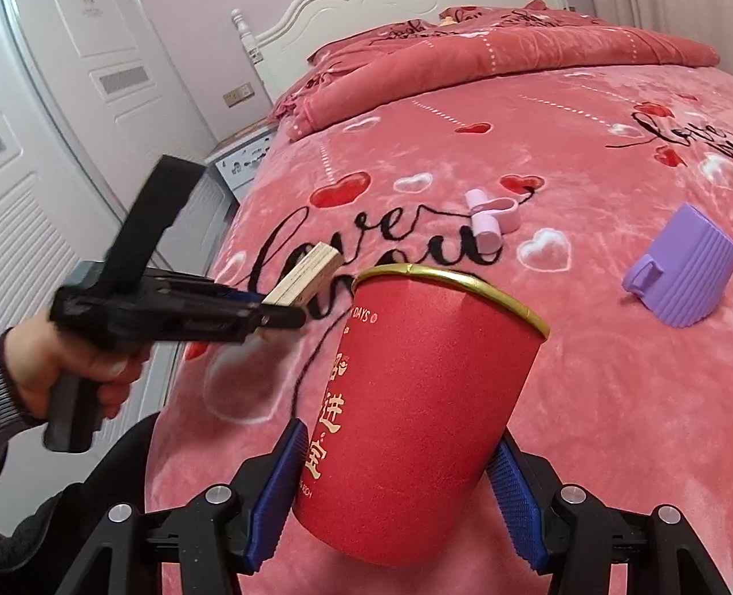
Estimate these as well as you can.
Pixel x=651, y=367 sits 6.0 in from the camera.
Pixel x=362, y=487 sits 3.2 in from the camera.
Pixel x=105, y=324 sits 6.2 in from the camera.
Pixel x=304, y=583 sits 5.5 in from the camera.
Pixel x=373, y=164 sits 19.2 in from the camera.
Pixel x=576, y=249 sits 9.3 in from the camera.
